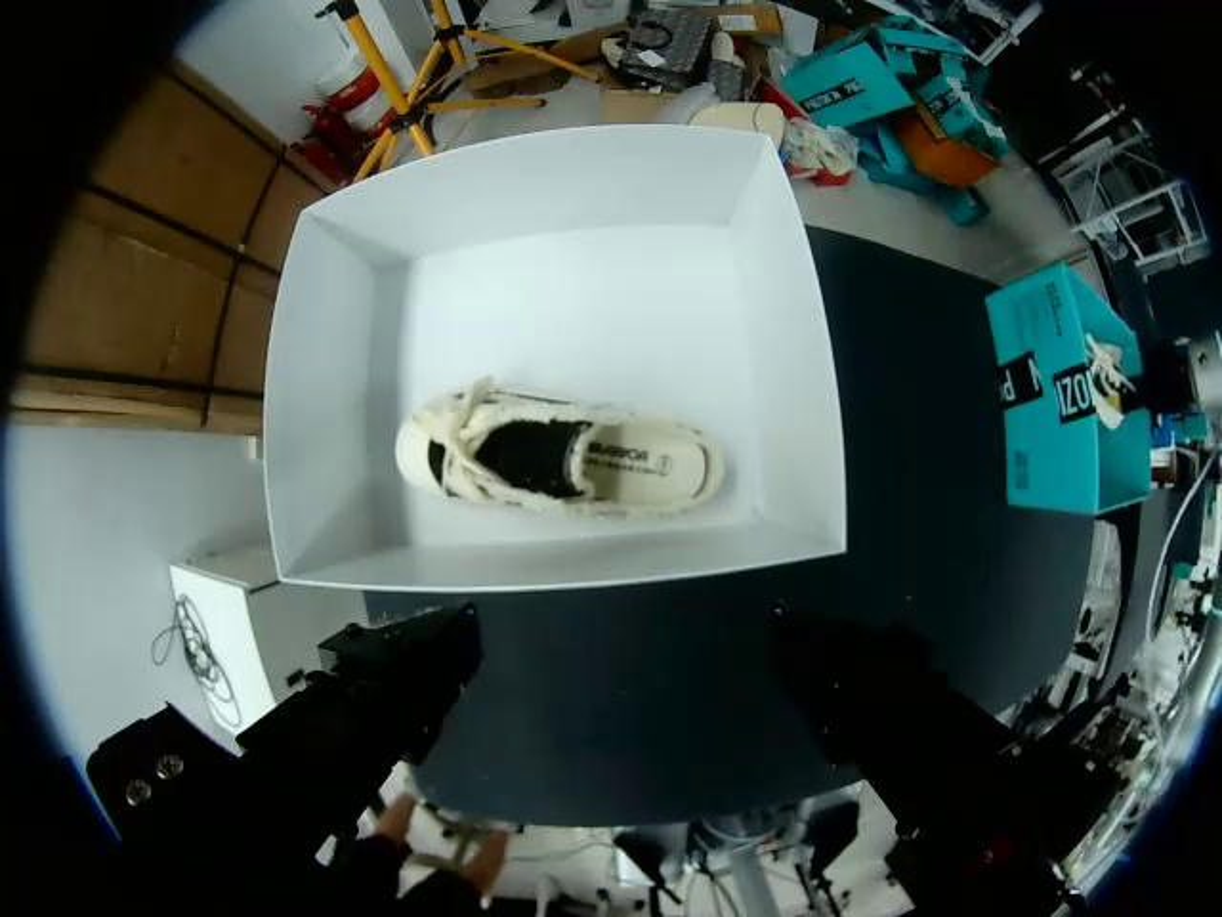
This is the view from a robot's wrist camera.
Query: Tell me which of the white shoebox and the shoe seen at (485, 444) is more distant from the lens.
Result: Between the white shoebox and the shoe seen at (485, 444), the greater distance from the camera belongs to the white shoebox.
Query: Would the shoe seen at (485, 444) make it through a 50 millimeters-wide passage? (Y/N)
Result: N
